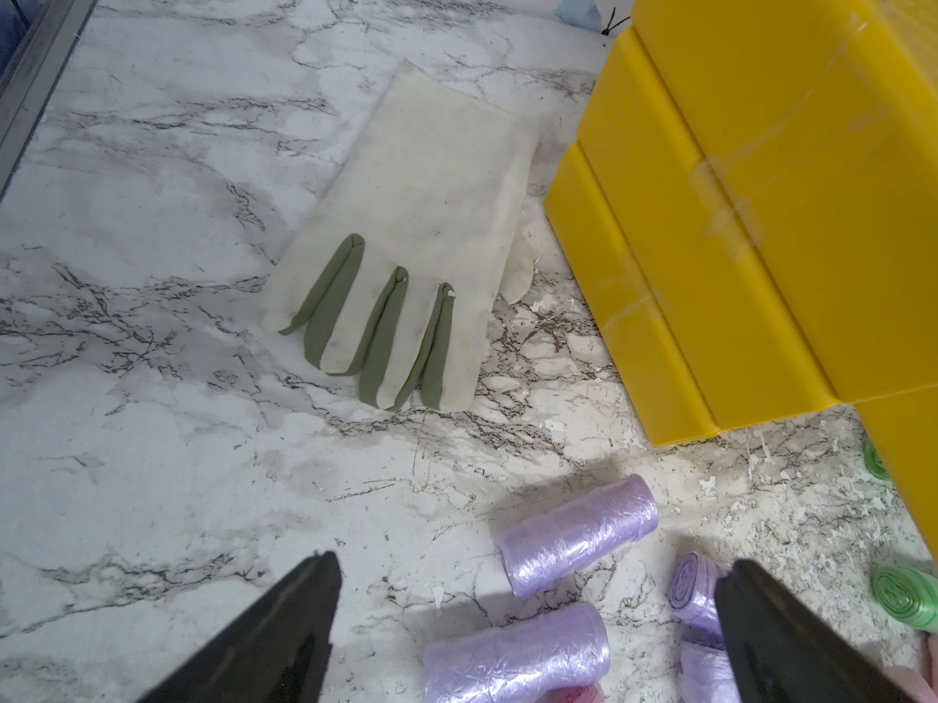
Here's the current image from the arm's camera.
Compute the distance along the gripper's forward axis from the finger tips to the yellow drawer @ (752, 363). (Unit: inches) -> 4.4 inches.
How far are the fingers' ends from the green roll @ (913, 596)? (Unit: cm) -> 36.1 centimeters.
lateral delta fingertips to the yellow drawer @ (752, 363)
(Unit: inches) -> 4.3 inches right.
